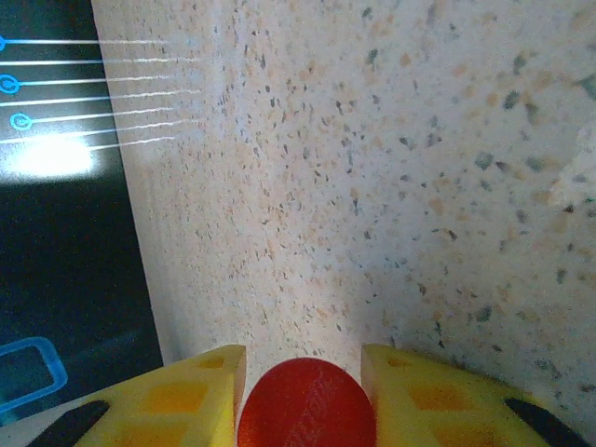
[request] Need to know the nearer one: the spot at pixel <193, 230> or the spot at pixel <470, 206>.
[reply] spot at pixel <470, 206>
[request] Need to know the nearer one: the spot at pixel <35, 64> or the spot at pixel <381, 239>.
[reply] spot at pixel <381, 239>
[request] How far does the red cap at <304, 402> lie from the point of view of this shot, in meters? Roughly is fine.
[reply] 0.08
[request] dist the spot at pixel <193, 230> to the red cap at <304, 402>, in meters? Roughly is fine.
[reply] 0.18
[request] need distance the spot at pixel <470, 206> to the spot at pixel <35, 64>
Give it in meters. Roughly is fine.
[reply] 0.43
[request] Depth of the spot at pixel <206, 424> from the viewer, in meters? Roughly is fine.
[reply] 0.06
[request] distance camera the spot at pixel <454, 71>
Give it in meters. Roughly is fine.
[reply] 0.06
